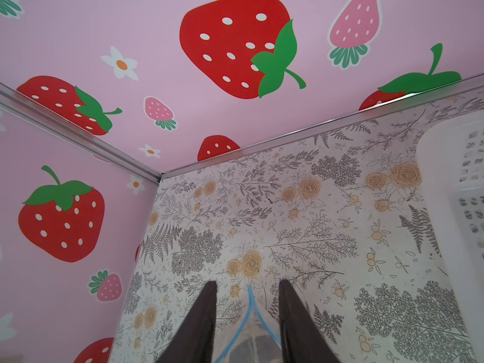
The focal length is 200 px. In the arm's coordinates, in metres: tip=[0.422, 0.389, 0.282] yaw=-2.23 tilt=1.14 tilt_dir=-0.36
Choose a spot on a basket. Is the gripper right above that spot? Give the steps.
Basket: pixel (479, 152)
Going straight down, the gripper lands at: (348, 311)
Gap right in the image ≈ 0.187 m
Gap up in the image ≈ 0.137 m
Image right, in the arm's axes = (cos(yaw), sin(yaw)) = (cos(-2.23), sin(-2.23)) = (-0.612, -0.790)
Image up, in the arm's axes = (-sin(yaw), cos(yaw)) = (0.790, -0.612)
Move = gap right · image right + gap up · image up = 0.187 · (-0.612, -0.790) + 0.137 · (0.790, -0.612) = (-0.006, -0.232) m
New position = tip + move = (0.422, 0.389) + (-0.006, -0.232) = (0.416, 0.157) m
Distance to move = √((-0.006)² + (-0.232)²) = 0.232 m
Lined up (within 0.02 m)? 0.232 ≥ 0.02, so no
